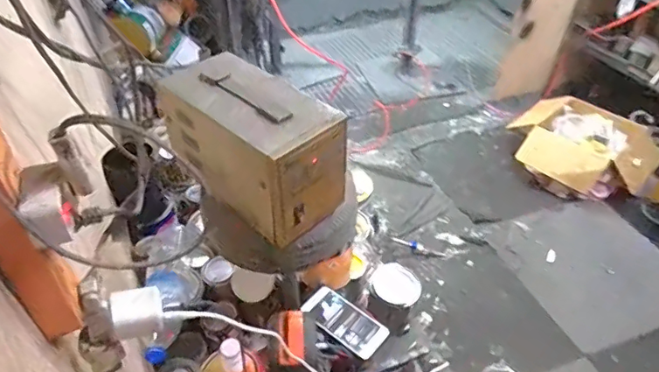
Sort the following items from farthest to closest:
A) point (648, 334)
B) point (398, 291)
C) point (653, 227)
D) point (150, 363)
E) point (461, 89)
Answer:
point (461, 89) > point (653, 227) > point (648, 334) > point (398, 291) > point (150, 363)

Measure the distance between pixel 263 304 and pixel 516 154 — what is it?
1.360 metres

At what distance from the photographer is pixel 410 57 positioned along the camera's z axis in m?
2.442

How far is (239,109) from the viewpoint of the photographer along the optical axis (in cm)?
65.0

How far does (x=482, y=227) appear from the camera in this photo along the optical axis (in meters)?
1.850

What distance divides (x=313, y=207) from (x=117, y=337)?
0.296 m

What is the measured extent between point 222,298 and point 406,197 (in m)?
1.128

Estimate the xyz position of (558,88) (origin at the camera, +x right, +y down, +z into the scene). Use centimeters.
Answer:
(98.3, -41.7, 219.9)

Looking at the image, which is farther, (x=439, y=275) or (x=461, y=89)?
(x=461, y=89)

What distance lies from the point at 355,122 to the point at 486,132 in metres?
0.558

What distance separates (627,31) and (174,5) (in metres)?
1.688

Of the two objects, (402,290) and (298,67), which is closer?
(402,290)

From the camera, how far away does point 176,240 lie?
38.73 inches

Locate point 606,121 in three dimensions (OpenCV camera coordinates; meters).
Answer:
(1.115, -0.260, 2.054)

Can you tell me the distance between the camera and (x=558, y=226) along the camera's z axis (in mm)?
1767

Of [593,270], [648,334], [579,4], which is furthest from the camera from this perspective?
[579,4]

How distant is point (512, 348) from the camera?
149.8 centimetres

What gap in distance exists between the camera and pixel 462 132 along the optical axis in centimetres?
218.8

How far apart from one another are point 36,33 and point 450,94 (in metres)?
2.129

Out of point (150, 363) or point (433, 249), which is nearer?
point (150, 363)

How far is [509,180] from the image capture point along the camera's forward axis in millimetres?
1970

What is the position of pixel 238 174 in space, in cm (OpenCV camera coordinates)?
(-12.8, -1.6, 71.8)

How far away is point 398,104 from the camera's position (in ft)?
7.649
